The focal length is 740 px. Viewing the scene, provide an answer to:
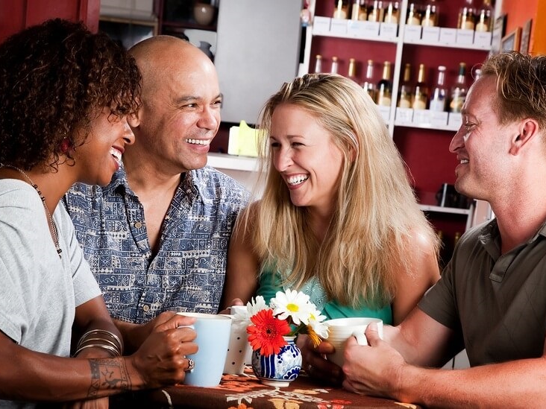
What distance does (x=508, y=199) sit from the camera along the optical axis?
5.36 feet

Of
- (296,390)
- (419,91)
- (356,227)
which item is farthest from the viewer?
(419,91)

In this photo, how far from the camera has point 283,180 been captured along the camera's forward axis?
215cm

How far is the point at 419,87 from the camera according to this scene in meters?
6.34

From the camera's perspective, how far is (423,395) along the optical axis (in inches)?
54.3

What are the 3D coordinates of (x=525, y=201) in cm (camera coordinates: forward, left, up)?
(162, -55, 1)

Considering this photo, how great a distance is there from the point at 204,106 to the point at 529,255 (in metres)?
1.05

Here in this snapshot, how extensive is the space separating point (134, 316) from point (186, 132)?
541 millimetres

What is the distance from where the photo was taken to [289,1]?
21.2ft

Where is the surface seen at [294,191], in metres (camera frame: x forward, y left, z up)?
(2.05, -0.06, 0.04)

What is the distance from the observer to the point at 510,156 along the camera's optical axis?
1.63 m

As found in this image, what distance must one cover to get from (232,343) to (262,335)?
12 cm

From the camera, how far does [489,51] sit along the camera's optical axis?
6.31 metres

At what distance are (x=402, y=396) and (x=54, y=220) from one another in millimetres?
794

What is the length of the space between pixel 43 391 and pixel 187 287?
846 millimetres

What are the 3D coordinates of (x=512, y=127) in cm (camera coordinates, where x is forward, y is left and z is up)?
(162, -52, 17)

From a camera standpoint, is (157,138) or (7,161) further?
(157,138)

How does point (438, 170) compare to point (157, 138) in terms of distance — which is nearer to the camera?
point (157, 138)

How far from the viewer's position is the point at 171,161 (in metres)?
2.11

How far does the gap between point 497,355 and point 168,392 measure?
71 cm

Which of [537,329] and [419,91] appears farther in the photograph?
[419,91]

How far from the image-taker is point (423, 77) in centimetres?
635

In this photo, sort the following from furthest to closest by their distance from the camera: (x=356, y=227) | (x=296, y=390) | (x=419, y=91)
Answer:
(x=419, y=91) > (x=356, y=227) > (x=296, y=390)
